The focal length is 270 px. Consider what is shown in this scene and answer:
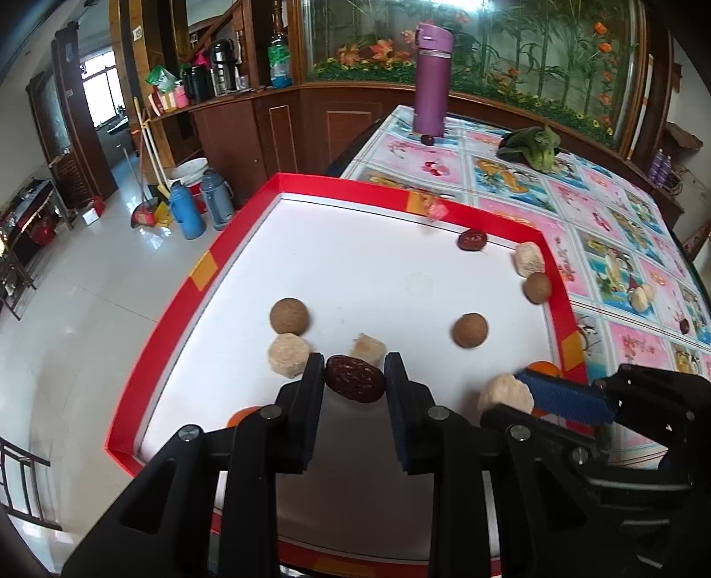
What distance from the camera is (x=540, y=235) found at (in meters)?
0.21

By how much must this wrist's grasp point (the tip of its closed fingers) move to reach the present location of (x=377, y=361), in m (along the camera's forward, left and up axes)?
(0.001, -0.013, 0.001)

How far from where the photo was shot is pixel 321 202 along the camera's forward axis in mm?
245

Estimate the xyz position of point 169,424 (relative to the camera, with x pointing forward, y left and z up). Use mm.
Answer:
(120, 107, -77)

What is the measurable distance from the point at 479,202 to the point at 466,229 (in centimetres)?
8.8

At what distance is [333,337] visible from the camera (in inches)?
6.36

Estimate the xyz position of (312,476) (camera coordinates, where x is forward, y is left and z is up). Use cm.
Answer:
(11.2, 2.0, -9.0)

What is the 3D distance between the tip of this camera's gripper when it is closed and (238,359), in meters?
0.07

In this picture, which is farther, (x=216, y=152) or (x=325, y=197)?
(x=216, y=152)

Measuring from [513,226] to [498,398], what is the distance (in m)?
0.18

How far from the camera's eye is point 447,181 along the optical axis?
313mm

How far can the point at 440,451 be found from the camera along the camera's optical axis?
0.07m

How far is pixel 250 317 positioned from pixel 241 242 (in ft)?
0.22

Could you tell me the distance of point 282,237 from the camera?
0.22 metres

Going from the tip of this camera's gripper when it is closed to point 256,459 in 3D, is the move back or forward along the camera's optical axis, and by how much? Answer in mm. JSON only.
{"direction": "back", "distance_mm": 73}

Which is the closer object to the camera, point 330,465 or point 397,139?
point 330,465

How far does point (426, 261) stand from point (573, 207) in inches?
12.24

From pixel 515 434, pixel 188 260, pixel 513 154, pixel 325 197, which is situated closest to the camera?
pixel 515 434

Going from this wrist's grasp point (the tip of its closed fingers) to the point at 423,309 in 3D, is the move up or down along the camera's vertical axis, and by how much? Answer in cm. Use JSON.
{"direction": "up", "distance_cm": 2.4}

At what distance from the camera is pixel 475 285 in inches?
7.62

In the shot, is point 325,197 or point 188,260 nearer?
point 325,197

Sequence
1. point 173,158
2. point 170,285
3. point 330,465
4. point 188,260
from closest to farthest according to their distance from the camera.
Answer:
point 330,465
point 170,285
point 188,260
point 173,158

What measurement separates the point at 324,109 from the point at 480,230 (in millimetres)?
1274

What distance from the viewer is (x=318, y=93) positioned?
41.91 inches

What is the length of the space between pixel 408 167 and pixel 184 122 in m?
1.89

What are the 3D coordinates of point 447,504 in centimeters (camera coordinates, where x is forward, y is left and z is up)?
(4.4, -2.1, -4.7)

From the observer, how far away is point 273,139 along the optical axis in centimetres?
121.3
